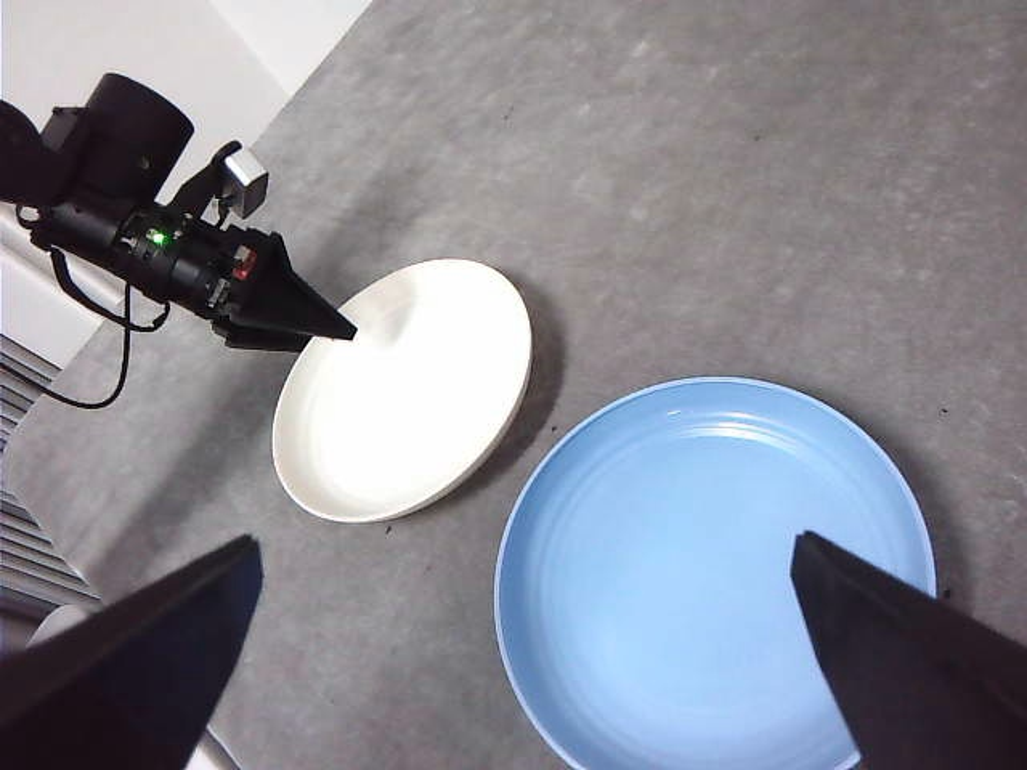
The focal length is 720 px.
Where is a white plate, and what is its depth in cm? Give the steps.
Location: (390, 416)
Endpoints: (302, 504), (506, 281)
Span in pixels = sqrt((506 - 302)^2 + (504 - 281)^2) = 302 px
True span: about 19.5 cm
Distance from the camera = focal length * true span / span in pixels = 720 * 19.5 / 302 = 46.5 cm
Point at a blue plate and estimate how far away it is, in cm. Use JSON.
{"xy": [653, 642], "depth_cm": 34.0}
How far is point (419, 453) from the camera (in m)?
0.459
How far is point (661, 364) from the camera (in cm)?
42.4
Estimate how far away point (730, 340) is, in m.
0.412
